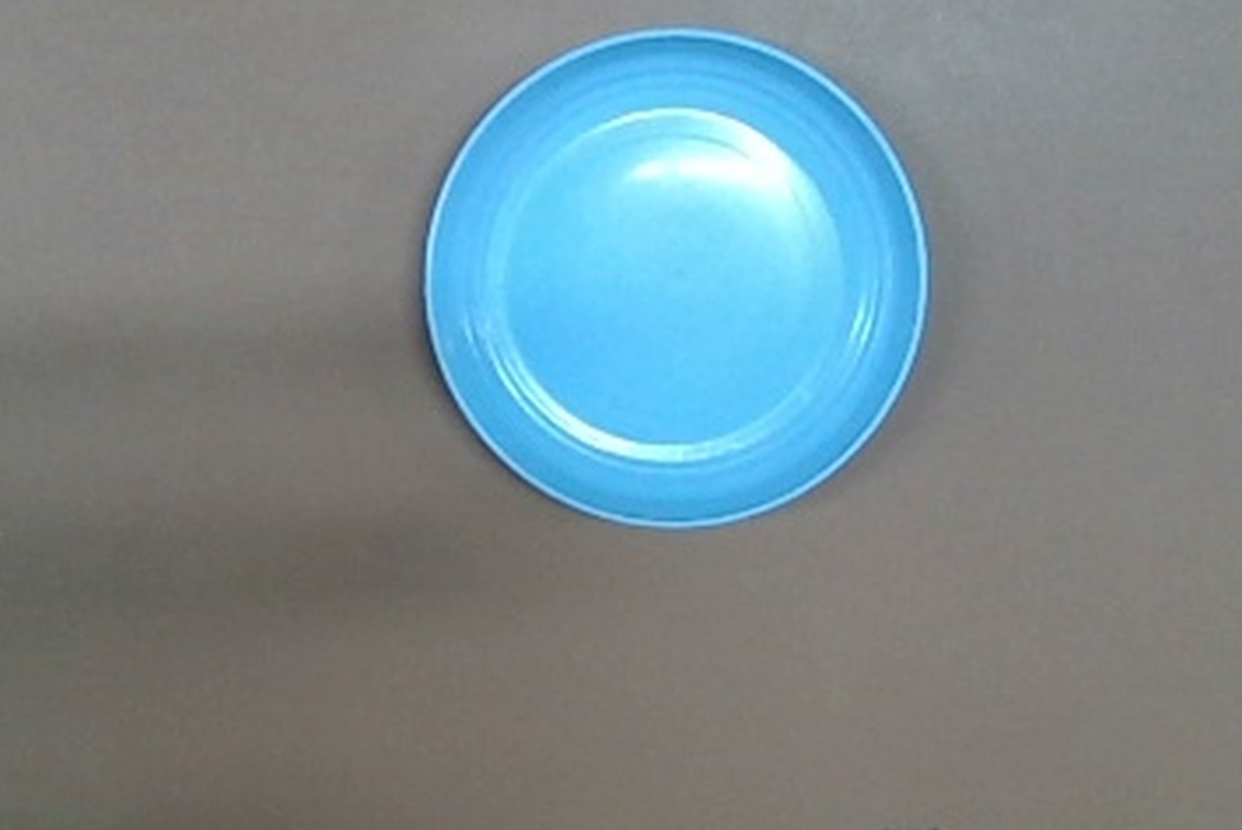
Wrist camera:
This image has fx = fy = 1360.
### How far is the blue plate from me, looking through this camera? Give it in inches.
21.7

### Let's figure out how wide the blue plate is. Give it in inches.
7.7

